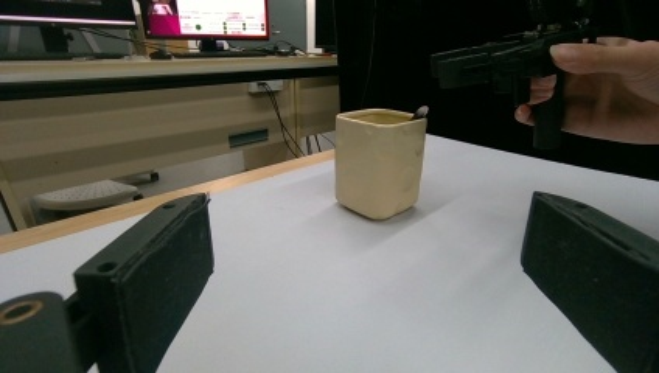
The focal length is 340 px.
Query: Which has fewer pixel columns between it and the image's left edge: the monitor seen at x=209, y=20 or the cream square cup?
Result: The monitor
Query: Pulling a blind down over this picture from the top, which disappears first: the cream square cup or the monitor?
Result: The monitor
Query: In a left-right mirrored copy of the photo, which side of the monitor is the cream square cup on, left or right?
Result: Left
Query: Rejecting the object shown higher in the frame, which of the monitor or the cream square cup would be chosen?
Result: The cream square cup
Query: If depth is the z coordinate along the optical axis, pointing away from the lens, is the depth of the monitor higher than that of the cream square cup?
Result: Yes
